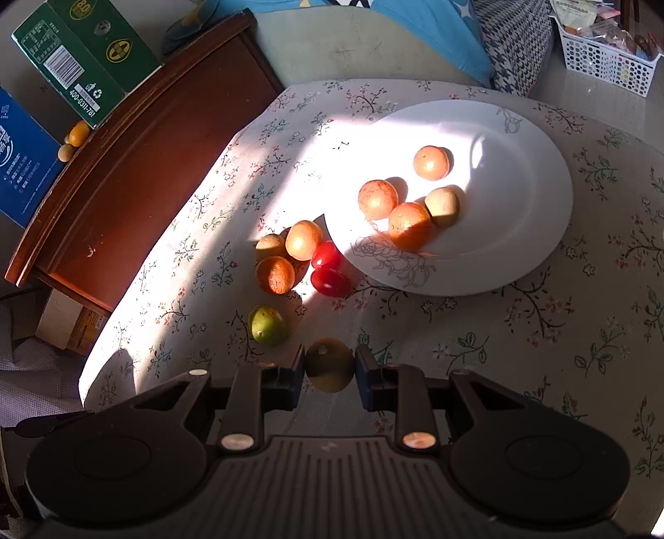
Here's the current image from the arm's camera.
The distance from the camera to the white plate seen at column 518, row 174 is 7.9in.
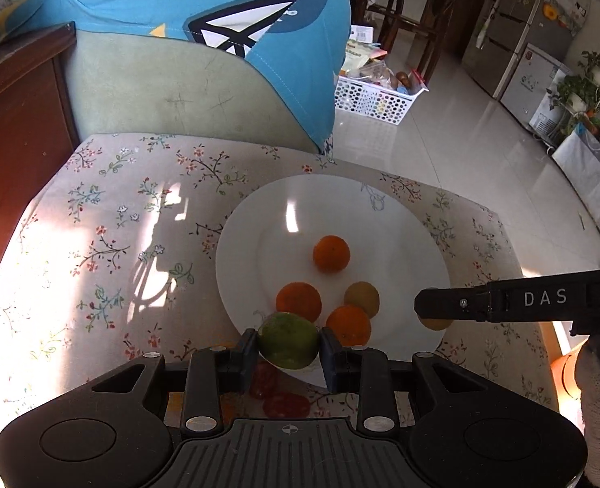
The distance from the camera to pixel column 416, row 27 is 58.2in.
